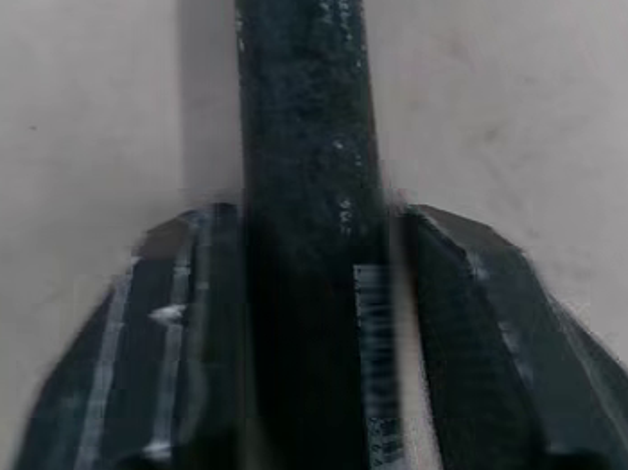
In this image, the depth of the point at (580, 422) is roughly 7 centimetres.
Relative to the camera, the point at (505, 79) sits at a depth of 11 centimetres.
The distance from the point at (580, 422) to the point at (413, 183) is 5 centimetres.
The point at (200, 262) and the point at (585, 2) differ in depth, and the closer of them is the point at (200, 262).
The estimated depth of the point at (413, 183) from the camera is 11 centimetres.
The depth of the point at (313, 0) is 9 centimetres.
The z-distance from the camera to the point at (189, 158) is 10 centimetres.
The actual distance between the point at (505, 79) and the point at (313, 0) is close to 4 centimetres.
